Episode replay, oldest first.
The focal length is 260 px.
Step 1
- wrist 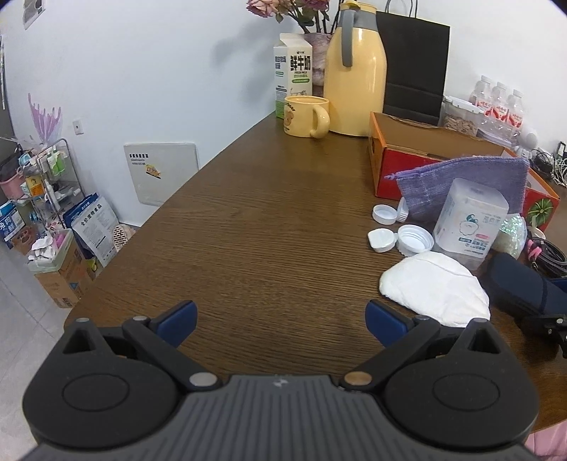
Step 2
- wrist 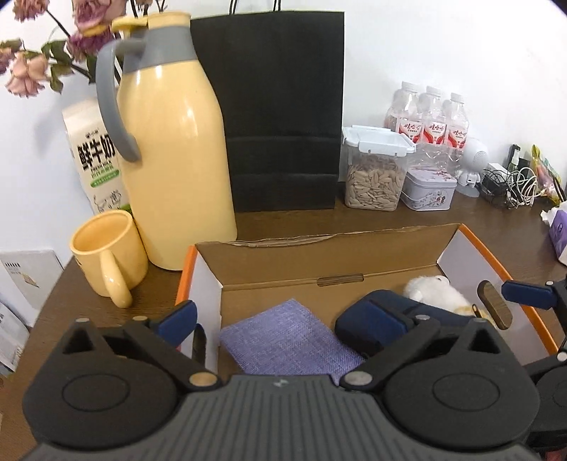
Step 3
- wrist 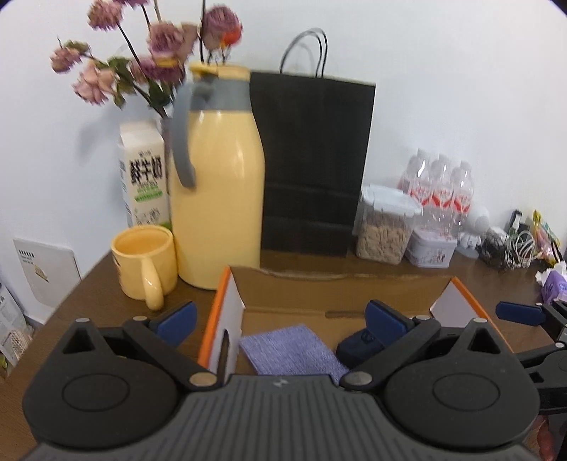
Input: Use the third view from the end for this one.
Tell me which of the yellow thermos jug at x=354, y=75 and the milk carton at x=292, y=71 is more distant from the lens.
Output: milk carton
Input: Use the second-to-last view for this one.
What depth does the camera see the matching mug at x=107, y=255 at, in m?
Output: 0.248
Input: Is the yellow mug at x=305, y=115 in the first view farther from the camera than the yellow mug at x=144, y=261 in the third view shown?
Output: yes
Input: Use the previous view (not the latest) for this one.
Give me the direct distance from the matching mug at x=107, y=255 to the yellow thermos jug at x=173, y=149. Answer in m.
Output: 0.139
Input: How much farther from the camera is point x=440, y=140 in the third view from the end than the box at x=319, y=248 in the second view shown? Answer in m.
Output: 0.170
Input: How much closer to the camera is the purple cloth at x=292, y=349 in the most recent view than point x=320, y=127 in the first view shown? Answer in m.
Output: 0.195
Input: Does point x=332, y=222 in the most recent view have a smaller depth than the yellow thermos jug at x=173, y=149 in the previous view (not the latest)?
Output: no
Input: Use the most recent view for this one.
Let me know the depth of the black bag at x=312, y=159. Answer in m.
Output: 0.447
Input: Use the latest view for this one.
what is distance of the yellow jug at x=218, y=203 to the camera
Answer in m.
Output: 0.329
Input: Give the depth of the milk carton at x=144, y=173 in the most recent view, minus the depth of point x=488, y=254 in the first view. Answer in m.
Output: 0.151
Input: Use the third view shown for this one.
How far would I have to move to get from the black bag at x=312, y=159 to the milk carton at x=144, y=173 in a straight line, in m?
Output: 0.292
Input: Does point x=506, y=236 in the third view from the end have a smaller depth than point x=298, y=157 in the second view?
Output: yes
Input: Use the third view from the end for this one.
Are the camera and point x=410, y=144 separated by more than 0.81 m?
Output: no
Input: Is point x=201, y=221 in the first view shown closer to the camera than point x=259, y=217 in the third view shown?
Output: yes
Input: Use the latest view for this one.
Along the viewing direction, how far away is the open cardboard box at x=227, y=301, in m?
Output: 0.282
